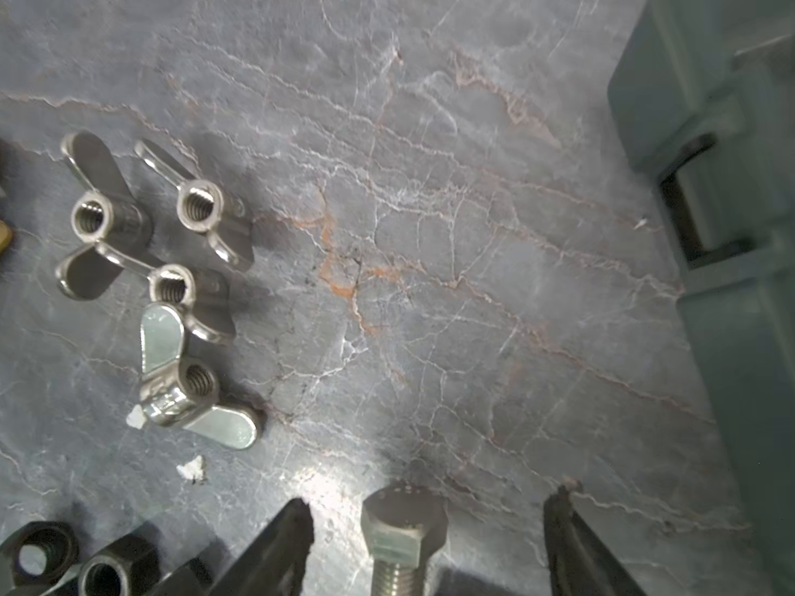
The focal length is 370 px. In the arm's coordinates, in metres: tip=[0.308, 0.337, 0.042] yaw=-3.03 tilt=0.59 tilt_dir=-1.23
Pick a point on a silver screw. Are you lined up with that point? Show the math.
Silver screw: pixel (405, 539)
Going straight down, the gripper lands at: (421, 516)
Offset right in the image ~ -0.004 m
Offset up in the image ~ -0.005 m
Image right, in the arm's axes = (cos(yaw), sin(yaw)) = (cos(-3.03), sin(-3.03)) = (-0.994, -0.111)
Image up, in the arm's axes = (-sin(yaw), cos(yaw)) = (0.111, -0.994)
Move = offset right * image right + offset up * image up = -0.004 * (-0.994, -0.111) + (-0.005) * (0.111, -0.994) = (0.003, 0.005) m
New position = tip + move = (0.308, 0.337) + (0.003, 0.005) = (0.311, 0.342) m
Length of the move = sqrt(0.003**2 + 0.005**2) = 0.006 m
Lined up (within 0.02 m)? 0.006 < 0.02, so yes
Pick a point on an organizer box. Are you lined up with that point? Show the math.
Organizer box: pixel (789, 366)
Going straight down, the gripper lands at: (421, 516)
Offset right in the image ~ 0.083 m
Offset up in the image ~ 0.039 m
Image right, in the arm's axes = (cos(yaw), sin(yaw)) = (cos(-3.03), sin(-3.03)) = (-0.994, -0.111)
Image up, in the arm's axes = (-sin(yaw), cos(yaw)) = (0.111, -0.994)
Move = offset right * image right + offset up * image up = 0.083 * (-0.994, -0.111) + 0.039 * (0.111, -0.994) = (-0.078, -0.048) m
New position = tip + move = (0.308, 0.337) + (-0.078, -0.048) = (0.230, 0.289) m
Length of the move = sqrt((-0.078)**2 + (-0.048)**2) = 0.092 m
Lined up (within 0.02 m)? 0.092 >= 0.02, so no
